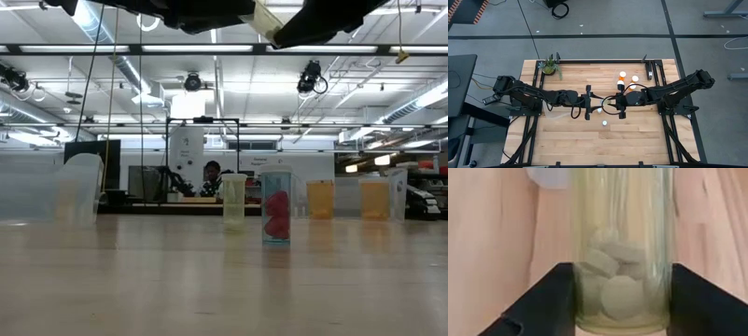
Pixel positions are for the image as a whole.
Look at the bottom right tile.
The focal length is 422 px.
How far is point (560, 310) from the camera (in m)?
0.08
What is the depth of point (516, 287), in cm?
33.4
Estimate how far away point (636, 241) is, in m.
0.09
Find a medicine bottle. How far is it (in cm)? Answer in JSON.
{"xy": [618, 193], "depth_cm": 9.2}
